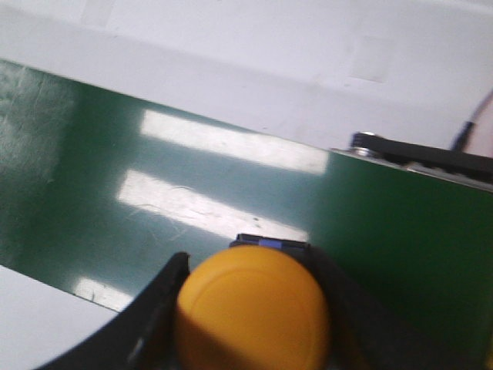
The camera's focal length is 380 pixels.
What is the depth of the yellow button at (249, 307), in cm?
8.4
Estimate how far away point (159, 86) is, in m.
0.36
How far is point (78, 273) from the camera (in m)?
0.27
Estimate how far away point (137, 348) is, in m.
0.07
